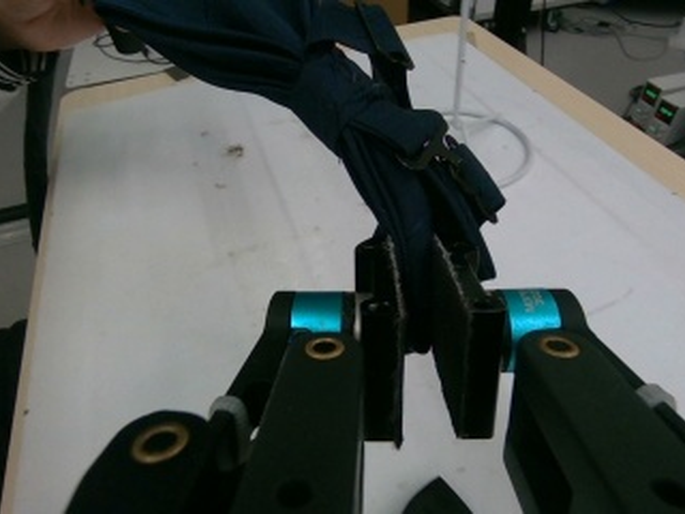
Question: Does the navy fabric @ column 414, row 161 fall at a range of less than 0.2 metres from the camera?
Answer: Yes

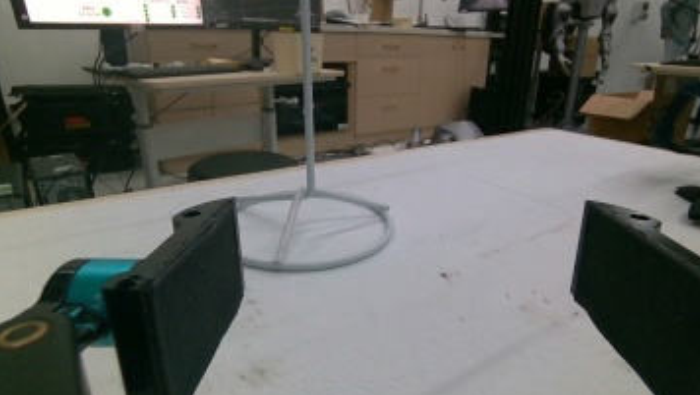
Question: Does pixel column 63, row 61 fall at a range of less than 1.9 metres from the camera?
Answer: No

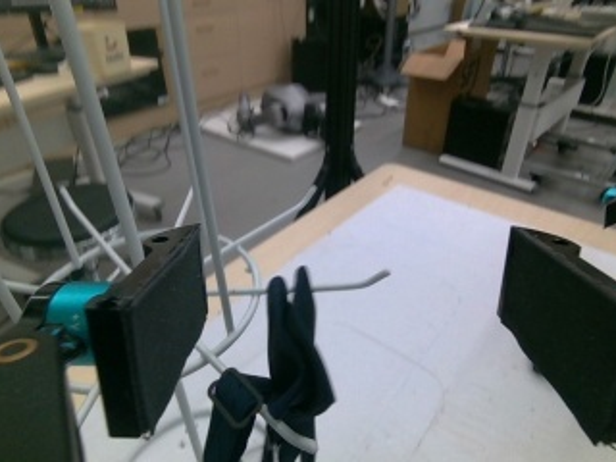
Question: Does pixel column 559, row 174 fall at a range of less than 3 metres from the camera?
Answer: Yes

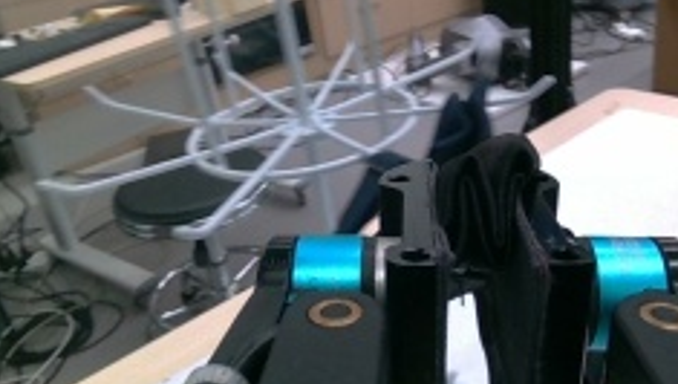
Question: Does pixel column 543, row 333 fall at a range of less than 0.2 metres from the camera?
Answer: Yes

